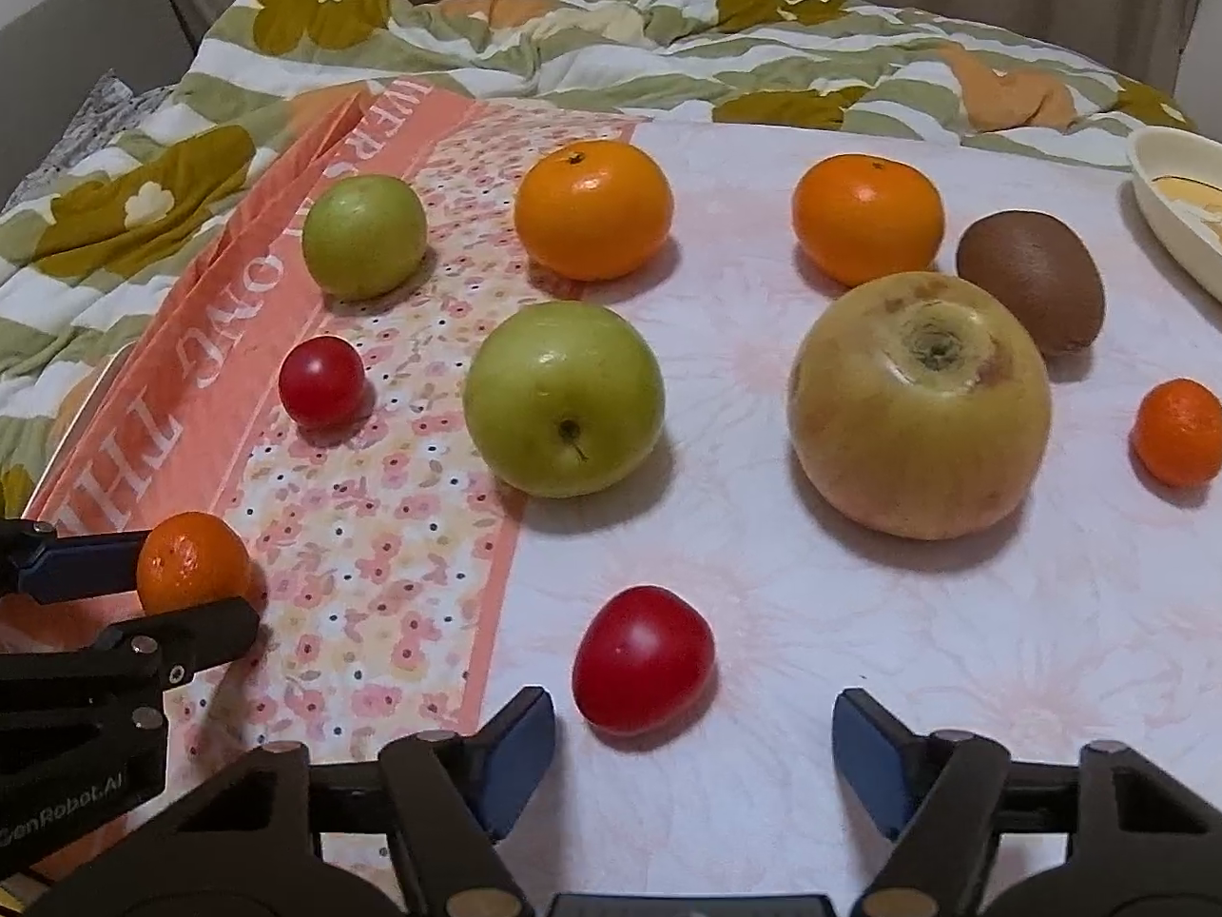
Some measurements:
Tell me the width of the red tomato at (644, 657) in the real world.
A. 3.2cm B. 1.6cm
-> A. 3.2cm
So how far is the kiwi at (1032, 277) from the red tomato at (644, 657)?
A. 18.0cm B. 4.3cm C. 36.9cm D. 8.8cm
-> A. 18.0cm
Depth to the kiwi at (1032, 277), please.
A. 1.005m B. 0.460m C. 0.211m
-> C. 0.211m
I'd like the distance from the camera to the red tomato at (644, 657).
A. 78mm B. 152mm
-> B. 152mm
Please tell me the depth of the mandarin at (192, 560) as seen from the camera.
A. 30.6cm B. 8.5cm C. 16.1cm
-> C. 16.1cm
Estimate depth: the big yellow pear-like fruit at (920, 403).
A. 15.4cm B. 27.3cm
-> A. 15.4cm
